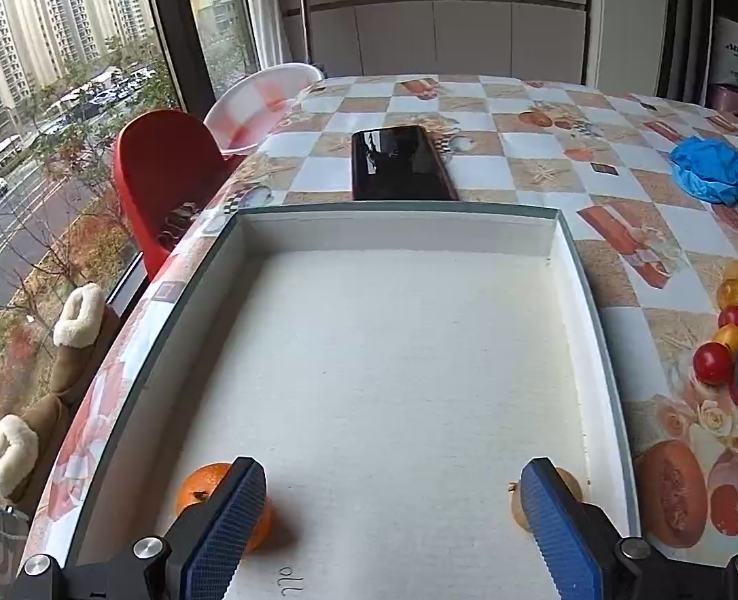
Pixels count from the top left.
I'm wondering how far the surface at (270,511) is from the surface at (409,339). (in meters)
0.111 meters
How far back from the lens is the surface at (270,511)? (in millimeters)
155 millimeters
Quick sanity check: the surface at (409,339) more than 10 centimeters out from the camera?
yes
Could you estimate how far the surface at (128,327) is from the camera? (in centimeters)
25.6 centimeters
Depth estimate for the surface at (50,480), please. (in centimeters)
17.5 centimeters
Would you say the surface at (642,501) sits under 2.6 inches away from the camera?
no
